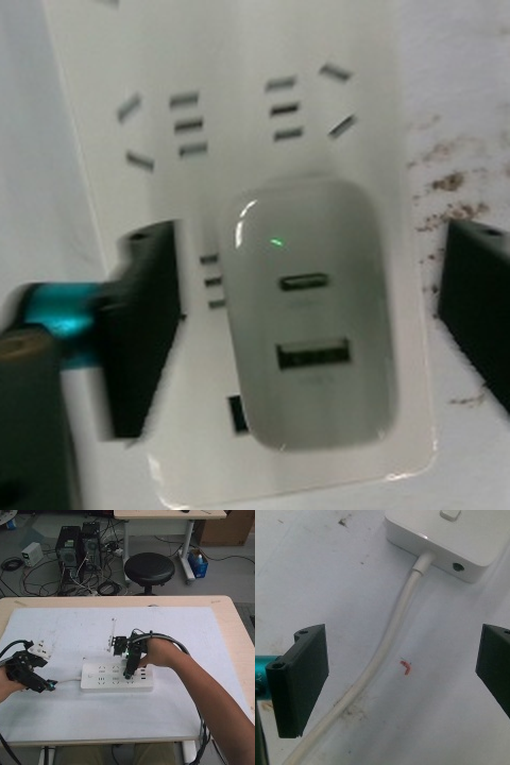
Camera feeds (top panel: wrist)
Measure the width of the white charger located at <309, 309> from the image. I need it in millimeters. About 41 millimeters, judging by the image.
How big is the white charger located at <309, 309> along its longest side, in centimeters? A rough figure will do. Maybe 7 centimeters.
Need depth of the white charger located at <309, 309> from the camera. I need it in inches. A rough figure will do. The camera is 5 inches from the white charger located at <309, 309>.
